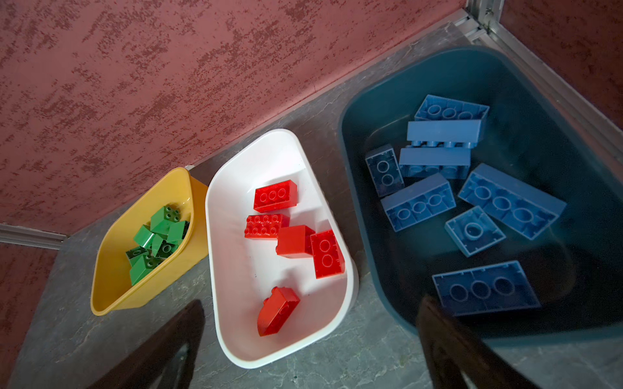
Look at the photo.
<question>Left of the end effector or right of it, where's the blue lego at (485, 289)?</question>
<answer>right</answer>
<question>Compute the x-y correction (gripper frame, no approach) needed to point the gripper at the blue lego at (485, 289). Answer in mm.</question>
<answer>148 to the right, 62 down</answer>
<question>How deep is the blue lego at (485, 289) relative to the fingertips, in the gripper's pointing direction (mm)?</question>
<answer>62</answer>
